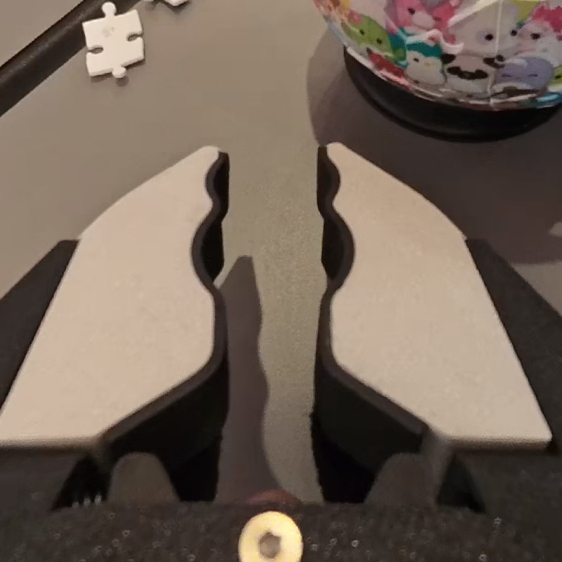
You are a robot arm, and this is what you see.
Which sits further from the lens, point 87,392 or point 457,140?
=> point 457,140
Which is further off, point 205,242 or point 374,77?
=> point 374,77
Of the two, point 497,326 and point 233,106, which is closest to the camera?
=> point 497,326
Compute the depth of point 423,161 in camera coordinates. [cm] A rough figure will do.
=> 18 cm
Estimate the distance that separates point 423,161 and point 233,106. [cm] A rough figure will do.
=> 8 cm
